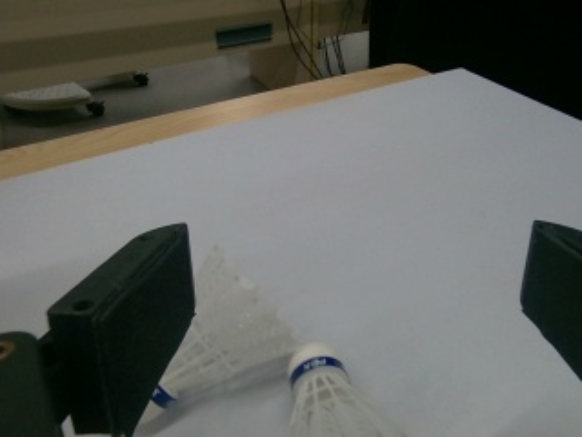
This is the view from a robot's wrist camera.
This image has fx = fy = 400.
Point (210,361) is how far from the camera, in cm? approximately 18 cm
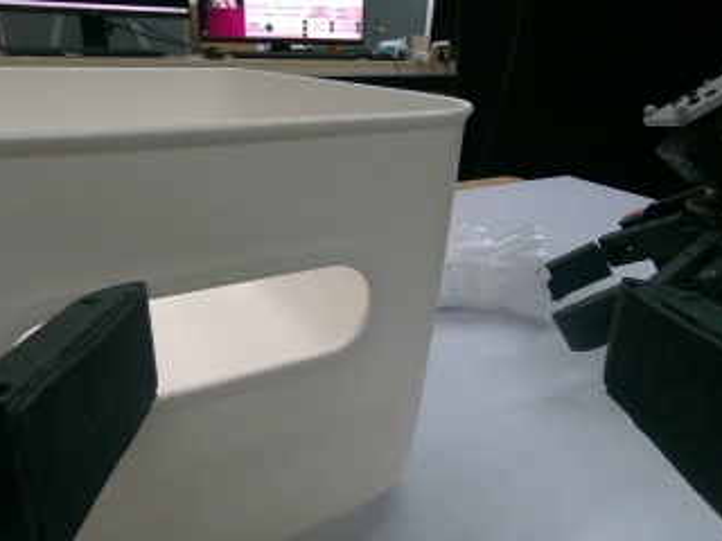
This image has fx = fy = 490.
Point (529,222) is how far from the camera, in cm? approximately 52 cm
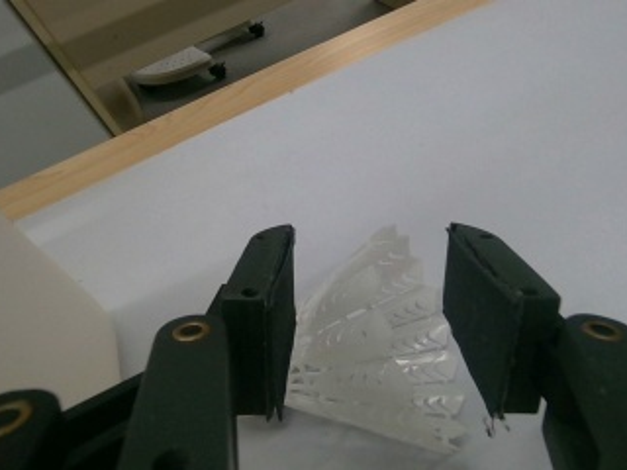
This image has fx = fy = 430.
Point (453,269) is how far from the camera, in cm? approximately 10 cm
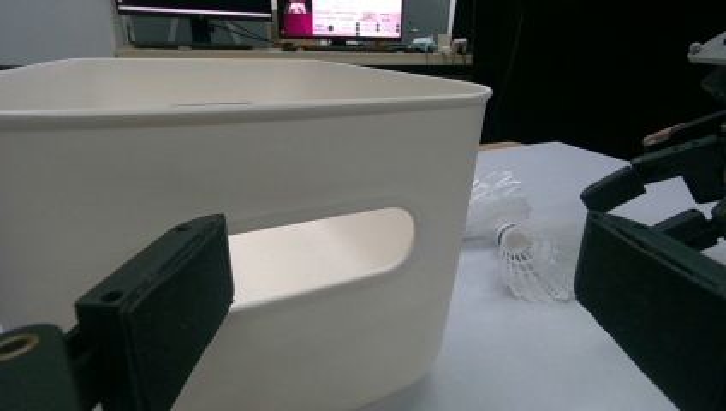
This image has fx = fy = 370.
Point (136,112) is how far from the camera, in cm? approximately 9 cm
